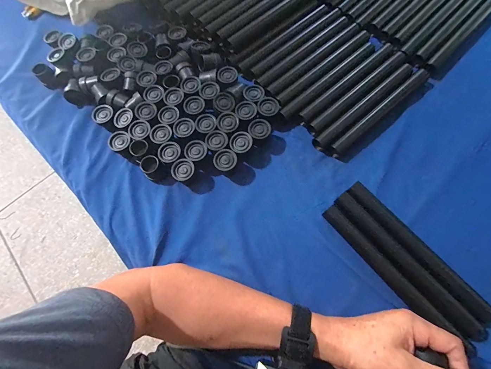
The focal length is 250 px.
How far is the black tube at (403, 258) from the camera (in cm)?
32.9
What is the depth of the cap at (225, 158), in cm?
39.8
